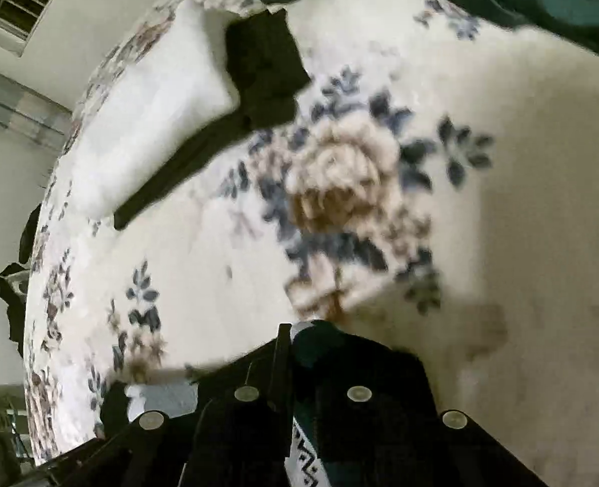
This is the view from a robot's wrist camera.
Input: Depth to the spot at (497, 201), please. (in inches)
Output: I'd estimate 6.3 in.
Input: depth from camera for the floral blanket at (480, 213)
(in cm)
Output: 16.4 cm from the camera.
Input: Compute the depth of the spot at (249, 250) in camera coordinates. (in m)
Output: Depth: 0.246 m.
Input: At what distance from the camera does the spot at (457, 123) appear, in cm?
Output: It's 18.4 cm away.
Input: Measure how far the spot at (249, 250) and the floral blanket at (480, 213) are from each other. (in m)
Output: ~0.171 m
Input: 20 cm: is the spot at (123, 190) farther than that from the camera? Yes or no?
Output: yes
